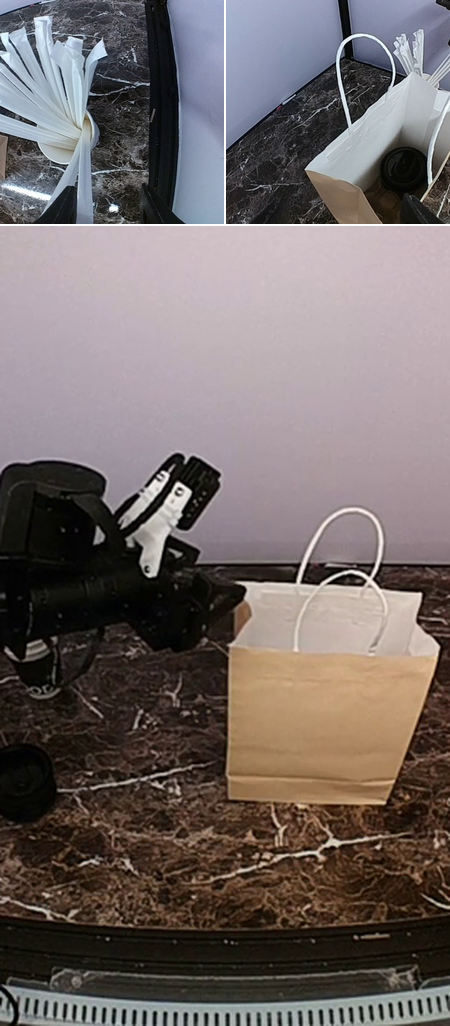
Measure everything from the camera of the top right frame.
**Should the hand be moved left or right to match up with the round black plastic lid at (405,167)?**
right

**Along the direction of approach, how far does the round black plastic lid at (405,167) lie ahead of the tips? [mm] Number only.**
177

